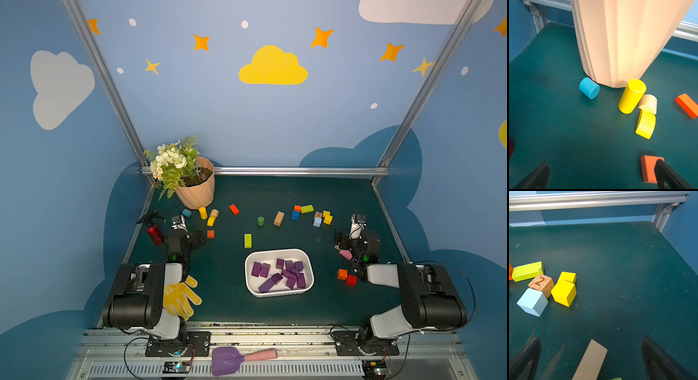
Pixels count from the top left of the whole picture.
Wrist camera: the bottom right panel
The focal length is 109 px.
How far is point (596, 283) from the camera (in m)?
0.23
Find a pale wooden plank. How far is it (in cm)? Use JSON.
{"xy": [589, 362], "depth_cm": 13.4}
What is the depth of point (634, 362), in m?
0.14
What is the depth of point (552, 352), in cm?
15.4
